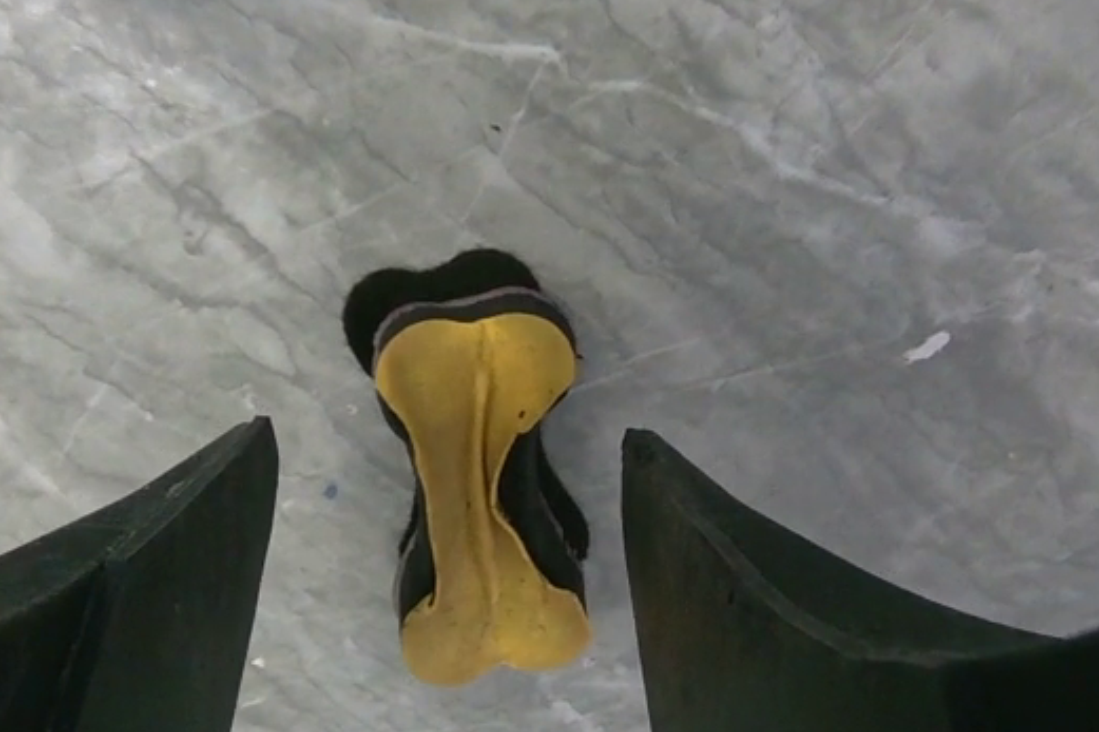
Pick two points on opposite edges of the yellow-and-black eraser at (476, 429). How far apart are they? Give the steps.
Physical size ≈ 7.6 cm
Opposite edges: (446, 262), (521, 669)
Size in the image = √((521 - 446)² + (669 - 262)²) = 414 px
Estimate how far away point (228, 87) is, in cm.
15.9
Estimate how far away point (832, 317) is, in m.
0.162
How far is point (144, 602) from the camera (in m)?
0.089
